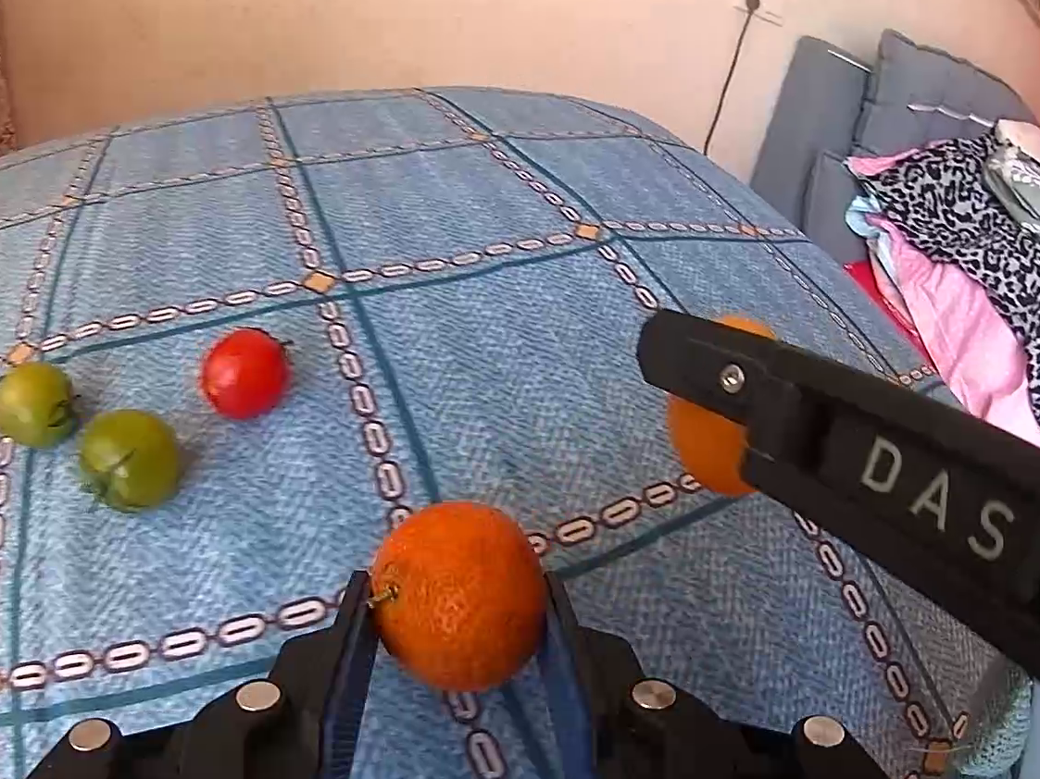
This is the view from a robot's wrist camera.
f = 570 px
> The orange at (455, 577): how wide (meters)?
0.035
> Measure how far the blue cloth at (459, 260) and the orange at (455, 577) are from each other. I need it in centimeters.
16.9
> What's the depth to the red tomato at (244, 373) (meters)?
0.159
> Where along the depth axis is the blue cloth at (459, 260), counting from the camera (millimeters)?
237
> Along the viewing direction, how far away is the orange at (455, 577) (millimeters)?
106
